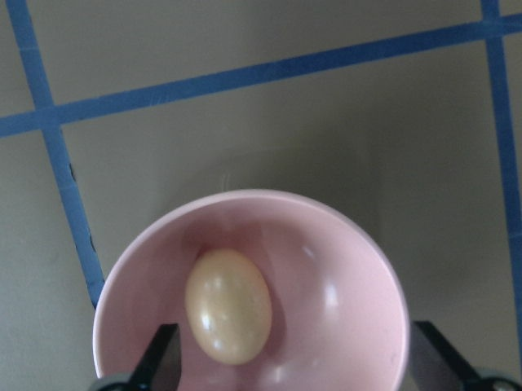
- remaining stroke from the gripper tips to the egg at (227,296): 3 centimetres.
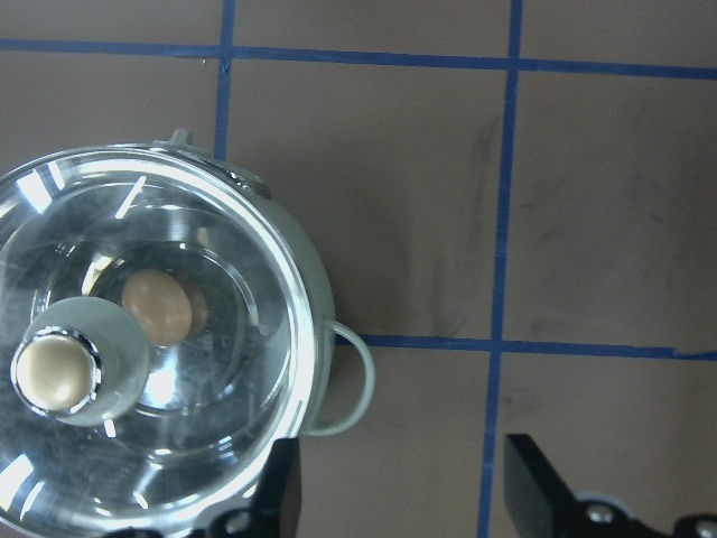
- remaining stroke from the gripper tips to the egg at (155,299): 20 centimetres.
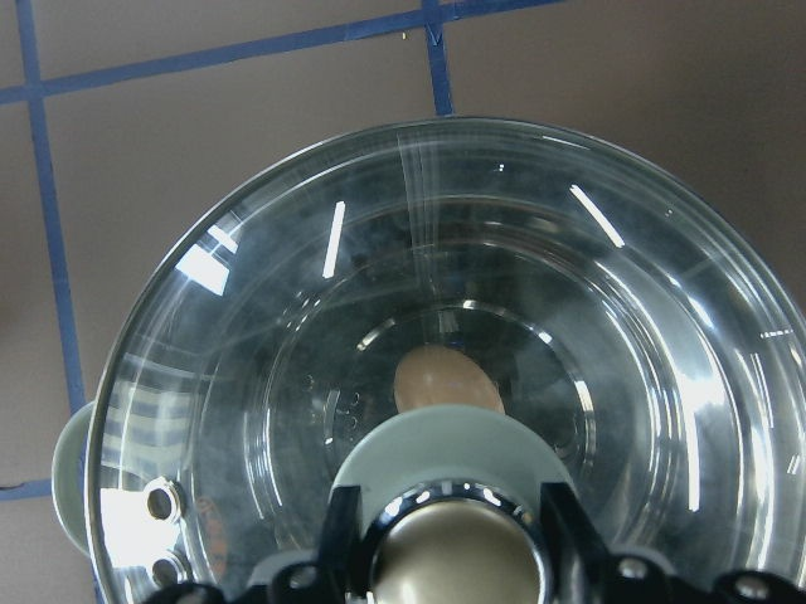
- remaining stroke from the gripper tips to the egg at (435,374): 10 centimetres.
